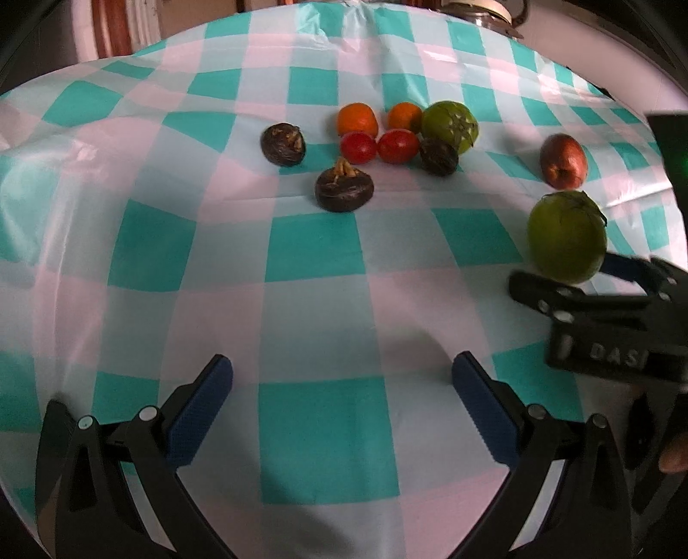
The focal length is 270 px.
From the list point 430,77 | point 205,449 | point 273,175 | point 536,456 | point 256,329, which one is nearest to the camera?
point 536,456

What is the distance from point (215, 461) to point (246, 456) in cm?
1.5

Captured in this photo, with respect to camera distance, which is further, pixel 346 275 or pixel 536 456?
pixel 346 275

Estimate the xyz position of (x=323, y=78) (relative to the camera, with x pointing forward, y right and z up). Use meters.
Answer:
(0.235, -0.023, 0.233)

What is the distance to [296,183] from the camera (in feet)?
0.65

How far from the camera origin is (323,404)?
105mm

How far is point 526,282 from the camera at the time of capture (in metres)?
0.12

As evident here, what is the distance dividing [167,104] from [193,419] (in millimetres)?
240

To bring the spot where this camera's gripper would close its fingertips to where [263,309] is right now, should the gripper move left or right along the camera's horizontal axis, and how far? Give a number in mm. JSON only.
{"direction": "left", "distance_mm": 41}

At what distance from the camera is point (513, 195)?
7.80 inches

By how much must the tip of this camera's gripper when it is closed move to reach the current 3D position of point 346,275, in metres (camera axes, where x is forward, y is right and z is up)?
(0.014, 0.002, 0.039)

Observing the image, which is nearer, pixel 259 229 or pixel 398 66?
pixel 259 229

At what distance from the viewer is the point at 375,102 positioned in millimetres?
254

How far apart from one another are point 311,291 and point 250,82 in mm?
253

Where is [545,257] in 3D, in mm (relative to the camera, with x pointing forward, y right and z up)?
(124, 120, 15)

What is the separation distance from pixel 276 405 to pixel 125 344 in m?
0.10

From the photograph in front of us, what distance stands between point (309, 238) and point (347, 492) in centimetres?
13.8

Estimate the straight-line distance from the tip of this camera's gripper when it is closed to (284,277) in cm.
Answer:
5.1

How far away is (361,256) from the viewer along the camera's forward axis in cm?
15.2

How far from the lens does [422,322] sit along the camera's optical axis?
127 mm

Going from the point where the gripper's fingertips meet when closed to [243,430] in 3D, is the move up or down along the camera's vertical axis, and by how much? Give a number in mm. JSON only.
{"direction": "down", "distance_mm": 29}

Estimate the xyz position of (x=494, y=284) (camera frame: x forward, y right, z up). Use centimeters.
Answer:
(14.0, 9.0, -0.1)

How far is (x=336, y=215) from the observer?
17.4 centimetres

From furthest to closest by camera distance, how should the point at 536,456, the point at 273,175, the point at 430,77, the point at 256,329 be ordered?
the point at 430,77
the point at 273,175
the point at 256,329
the point at 536,456

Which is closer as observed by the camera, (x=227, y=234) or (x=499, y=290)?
(x=499, y=290)

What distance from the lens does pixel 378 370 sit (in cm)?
11.3

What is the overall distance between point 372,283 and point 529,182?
0.735ft
